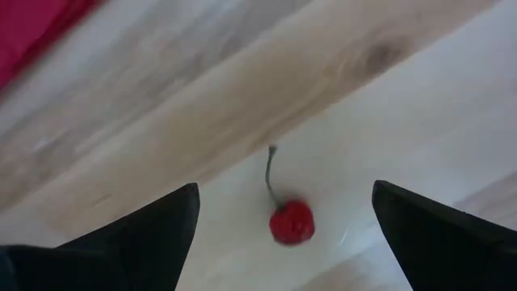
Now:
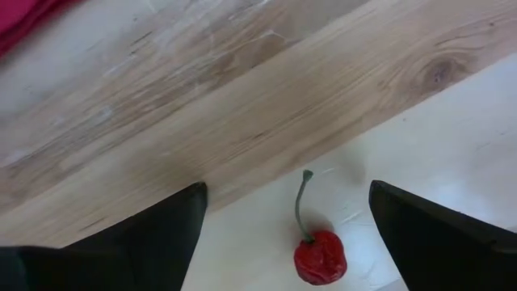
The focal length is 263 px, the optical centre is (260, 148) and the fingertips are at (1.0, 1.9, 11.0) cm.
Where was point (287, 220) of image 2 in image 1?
[261, 191]
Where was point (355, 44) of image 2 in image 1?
[303, 38]
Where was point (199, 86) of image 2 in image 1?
[178, 79]
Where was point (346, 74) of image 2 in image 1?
[299, 63]
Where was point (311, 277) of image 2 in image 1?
[285, 239]
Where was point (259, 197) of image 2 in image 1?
[235, 172]
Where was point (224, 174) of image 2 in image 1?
[205, 154]
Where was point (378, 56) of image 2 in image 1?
[323, 46]
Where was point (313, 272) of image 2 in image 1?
[286, 236]
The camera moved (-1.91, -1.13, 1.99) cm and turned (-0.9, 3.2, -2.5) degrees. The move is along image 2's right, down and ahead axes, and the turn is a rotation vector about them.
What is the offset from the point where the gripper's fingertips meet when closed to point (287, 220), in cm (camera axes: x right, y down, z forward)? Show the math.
Match in image 1: (261, 191)
Lens distortion: small
With the camera's turn undone = (261, 191) rotated by (0.9, -3.2, 2.5) degrees = (245, 187)
Parallax in x = 245 − 287 = -42 px
Pixels from centre = 245 − 260 = -15 px
Depth = (focal length × move right − pixels from centre × move ahead) / parallax = (263 × (-1.91) − (-15) × 1.99) / (-42) = (-502.33 − (-29.85)) / (-42) = -472.48 / (-42) = 11.2 cm
Right of the camera = (x − centre x) × depth / focal length = (287 − 260) × 11.2 / 263 = 1.1 cm
Down from the camera = (y − centre y) × depth / focal length = (220 − 148) × 11.2 / 263 = 3.1 cm
Offset = (right, down, depth) − fingertips = (1.1, 3.1, 11.2) − (1.0, 1.9, 11.0) = (0.1, 1.2, 0.2) cm
Is that point where the fingertips would close? maybe
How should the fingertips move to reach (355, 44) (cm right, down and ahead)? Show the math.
Match in image 1: (303, 38)
Lens distortion: small
With the camera's turn undone = (303, 38) rotated by (0.9, -3.2, 2.5) degrees = (293, 36)
Parallax in x = 293 − 355 = -62 px
Pixels from centre = 293 − 260 = 33 px
Depth = (focal length × move right − pixels from centre × move ahead) / parallax = (263 × (-1.91) − 33 × 1.99) / (-62) = (-502.33 − 65.67) / (-62) = -568 / (-62) = 9.2 cm
Right of the camera = (x − centre x) × depth / focal length = (355 − 260) × 9.2 / 263 = 3.3 cm
Down from the camera = (y − centre y) × depth / focal length = (44 − 148) × 9.2 / 263 = -3.6 cm
Offset = (right, down, depth) − fingertips = (3.3, -3.6, 9.2) − (1.0, 1.9, 11.0) = (2.3, -5.5, -1.8) cm
Is that point where the fingertips would close? no
